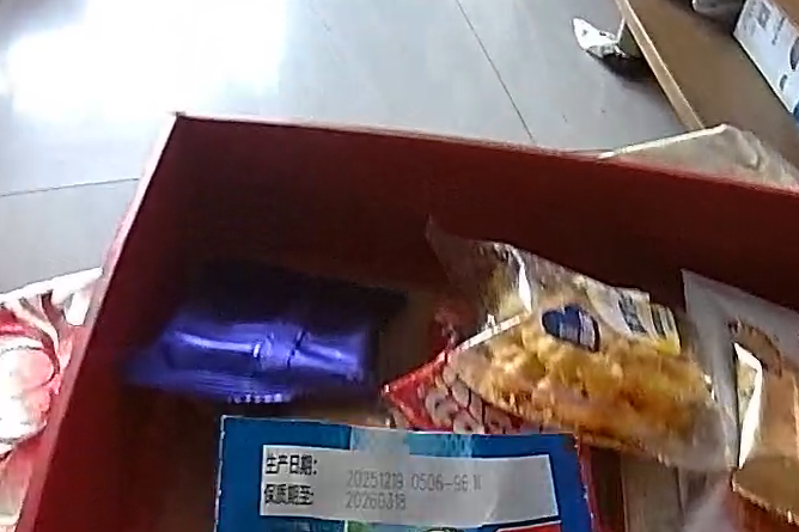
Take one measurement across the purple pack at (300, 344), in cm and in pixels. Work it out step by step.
Physical span ≈ 6.8 cm
Endpoints: (167, 318), (377, 360)
Span in pixels = √((377 - 167)² + (360 - 318)²) = 214 px
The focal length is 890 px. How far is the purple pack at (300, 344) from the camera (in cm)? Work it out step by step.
Depth = focal length × physical span / span in pixels = 890 × 6.8 / 214 = 28.3 cm
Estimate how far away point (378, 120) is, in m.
0.861
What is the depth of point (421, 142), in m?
0.300
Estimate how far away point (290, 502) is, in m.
0.142
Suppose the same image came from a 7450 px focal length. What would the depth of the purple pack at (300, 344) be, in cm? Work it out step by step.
Depth = focal length × physical span / span in pixels = 7450 × 6.8 / 214 = 236.7 cm
